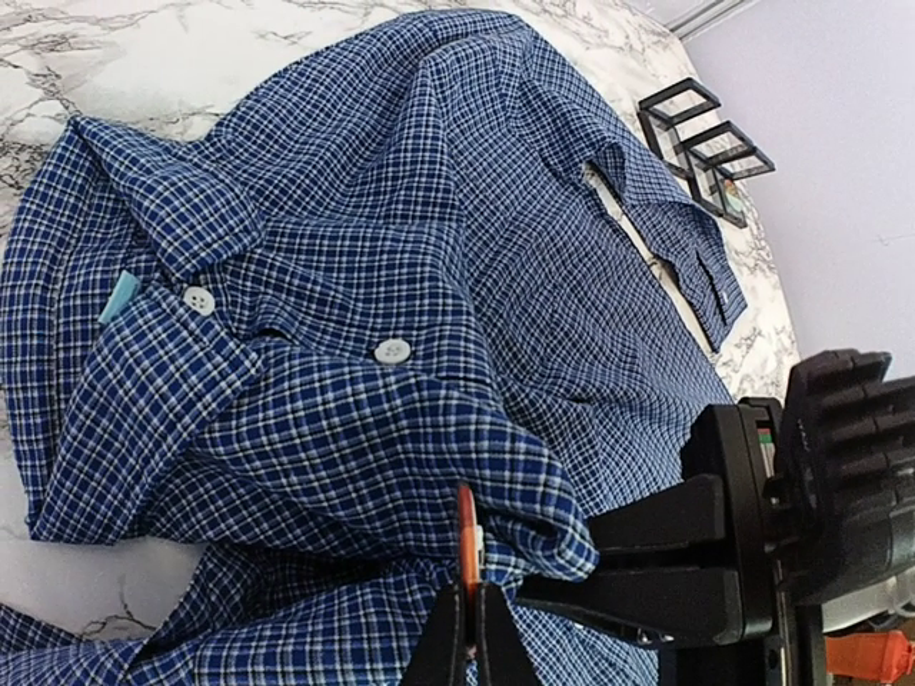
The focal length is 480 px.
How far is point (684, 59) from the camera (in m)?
0.615
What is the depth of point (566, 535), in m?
0.107
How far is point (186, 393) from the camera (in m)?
0.122
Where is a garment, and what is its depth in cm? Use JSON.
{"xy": [392, 193], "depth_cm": 21.9}
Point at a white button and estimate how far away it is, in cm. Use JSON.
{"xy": [395, 350], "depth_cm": 16.8}
